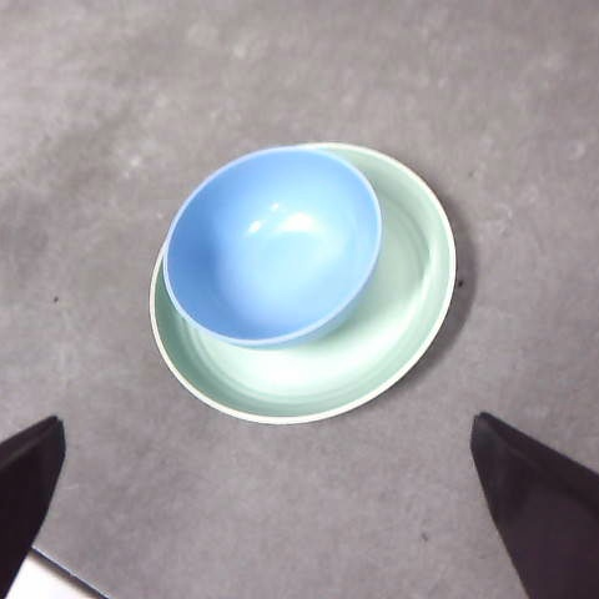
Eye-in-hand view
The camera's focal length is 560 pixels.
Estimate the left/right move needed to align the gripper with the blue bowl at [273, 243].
That's 0.004 m to the right.
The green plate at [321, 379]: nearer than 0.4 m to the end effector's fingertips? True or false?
True.
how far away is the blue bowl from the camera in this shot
Somewhere near 0.400 m.
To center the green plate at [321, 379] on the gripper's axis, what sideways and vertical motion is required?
You'd move 0.032 m to the right and 0.102 m down.
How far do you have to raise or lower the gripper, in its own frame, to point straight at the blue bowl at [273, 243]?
The up/down offset of the blue bowl at [273, 243] from the tool axis, in gripper coordinates, is 0.037 m down.
